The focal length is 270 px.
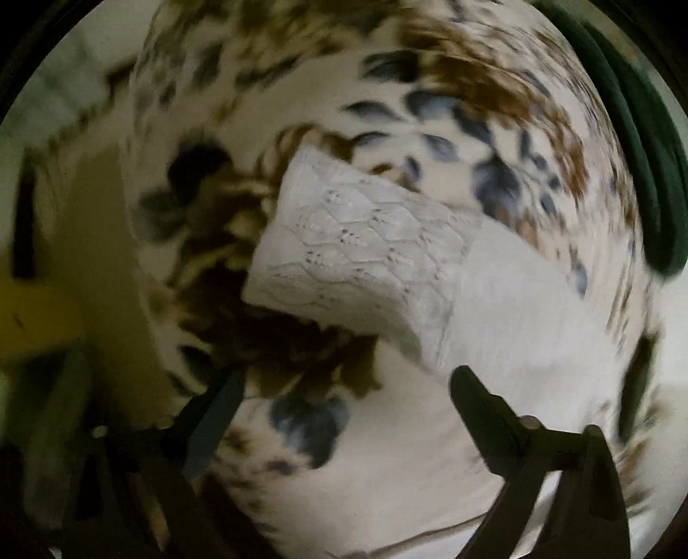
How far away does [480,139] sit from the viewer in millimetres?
125

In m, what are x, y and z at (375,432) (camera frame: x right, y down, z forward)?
(0.017, 0.079, 0.129)

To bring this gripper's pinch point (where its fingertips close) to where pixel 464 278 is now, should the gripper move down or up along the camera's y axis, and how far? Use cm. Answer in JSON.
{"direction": "up", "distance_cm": 4.1}

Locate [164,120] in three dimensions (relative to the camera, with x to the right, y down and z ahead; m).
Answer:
(-0.122, -0.115, 0.117)

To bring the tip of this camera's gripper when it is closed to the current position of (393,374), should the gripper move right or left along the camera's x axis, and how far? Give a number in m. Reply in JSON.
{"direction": "right", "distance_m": 0.026}

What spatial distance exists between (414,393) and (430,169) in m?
0.121

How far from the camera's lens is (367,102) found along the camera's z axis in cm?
11.9

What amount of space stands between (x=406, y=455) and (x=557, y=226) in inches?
7.19

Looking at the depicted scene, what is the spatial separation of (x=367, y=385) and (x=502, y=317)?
85mm

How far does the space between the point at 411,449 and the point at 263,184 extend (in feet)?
0.563

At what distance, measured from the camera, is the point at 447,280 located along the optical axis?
0.404 ft

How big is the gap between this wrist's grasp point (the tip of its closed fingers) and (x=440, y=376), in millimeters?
55

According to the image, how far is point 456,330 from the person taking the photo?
0.126 m

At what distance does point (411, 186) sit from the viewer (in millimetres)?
122

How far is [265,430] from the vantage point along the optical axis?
12.3cm

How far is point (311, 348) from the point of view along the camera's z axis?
12.4 cm

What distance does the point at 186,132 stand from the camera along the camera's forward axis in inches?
4.66

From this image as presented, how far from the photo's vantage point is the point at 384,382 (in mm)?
130

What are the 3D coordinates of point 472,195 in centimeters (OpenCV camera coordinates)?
(7.1, -5.2, 12.5)

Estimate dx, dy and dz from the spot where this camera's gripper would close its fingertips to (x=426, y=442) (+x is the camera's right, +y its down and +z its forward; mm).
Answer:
(50, 58, 3)

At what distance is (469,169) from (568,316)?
0.407ft

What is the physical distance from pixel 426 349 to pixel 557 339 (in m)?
0.104
